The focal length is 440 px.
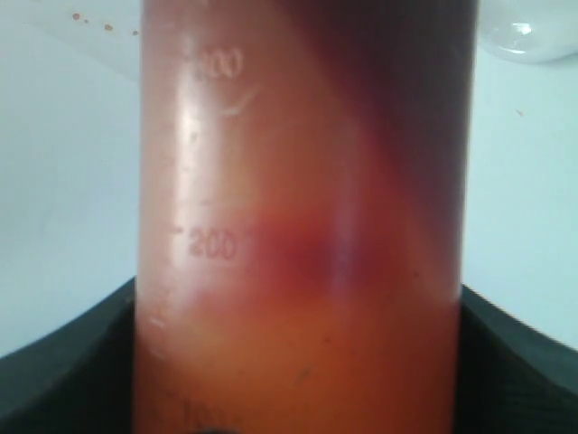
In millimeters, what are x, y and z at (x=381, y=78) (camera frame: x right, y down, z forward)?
(15, -19, 72)

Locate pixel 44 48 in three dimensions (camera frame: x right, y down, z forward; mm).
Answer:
(-204, -125, 378)

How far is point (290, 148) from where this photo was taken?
71mm

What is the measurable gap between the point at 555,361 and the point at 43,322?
38.5 centimetres

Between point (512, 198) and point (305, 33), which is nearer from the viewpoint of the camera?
point (305, 33)

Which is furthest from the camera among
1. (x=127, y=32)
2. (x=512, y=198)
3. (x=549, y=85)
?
(x=127, y=32)

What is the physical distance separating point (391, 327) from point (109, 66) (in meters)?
0.395

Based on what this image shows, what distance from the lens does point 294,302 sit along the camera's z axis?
7.2cm

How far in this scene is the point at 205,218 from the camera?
2.93 inches

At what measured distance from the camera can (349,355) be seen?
0.074 meters

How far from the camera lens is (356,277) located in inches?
2.89

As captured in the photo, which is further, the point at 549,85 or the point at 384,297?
the point at 549,85

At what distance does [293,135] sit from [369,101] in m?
0.013

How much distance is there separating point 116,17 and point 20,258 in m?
0.230

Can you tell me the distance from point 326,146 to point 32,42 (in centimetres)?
39.3

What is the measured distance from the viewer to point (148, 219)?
84mm

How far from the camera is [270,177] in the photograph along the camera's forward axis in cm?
7.1

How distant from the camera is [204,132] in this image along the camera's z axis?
0.074 meters

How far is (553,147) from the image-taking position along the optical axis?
0.847 feet

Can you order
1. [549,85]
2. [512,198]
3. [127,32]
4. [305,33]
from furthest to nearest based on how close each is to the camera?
1. [127,32]
2. [512,198]
3. [549,85]
4. [305,33]

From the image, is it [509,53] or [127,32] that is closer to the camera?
[509,53]

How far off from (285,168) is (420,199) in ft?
0.082

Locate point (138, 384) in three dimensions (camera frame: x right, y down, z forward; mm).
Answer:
(-29, 37, 88)
